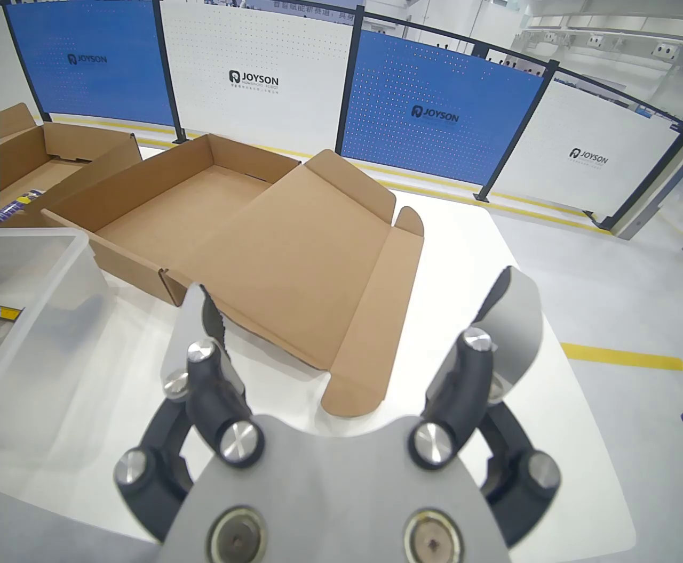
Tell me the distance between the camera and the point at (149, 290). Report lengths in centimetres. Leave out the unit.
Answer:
30.2
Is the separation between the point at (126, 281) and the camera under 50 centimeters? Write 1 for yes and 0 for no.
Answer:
1
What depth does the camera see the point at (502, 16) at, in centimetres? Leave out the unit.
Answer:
207.8
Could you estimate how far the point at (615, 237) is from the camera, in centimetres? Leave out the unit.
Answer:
240.5
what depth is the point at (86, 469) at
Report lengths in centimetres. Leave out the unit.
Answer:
18.9
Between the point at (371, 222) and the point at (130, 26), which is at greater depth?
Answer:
point at (130, 26)
